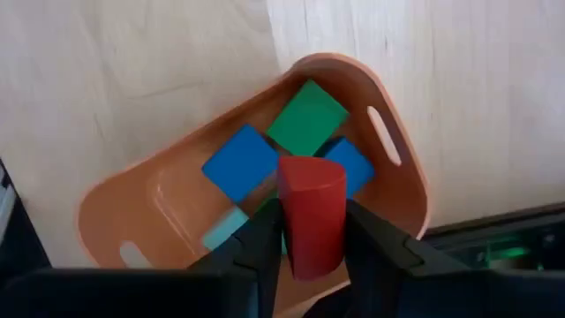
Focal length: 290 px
For my lab report, what is the width of the green cube near 307,117?
Answer: Around 4 cm
Distance, the red cylinder near 311,212 to the green cube near 307,117?
Answer: Around 9 cm
Could you estimate how far the green cube near 307,117 is from the camera?
Answer: Around 16 cm
Compute the depth of the red cylinder near 311,212 in camera coordinates.
Answer: Around 9 cm
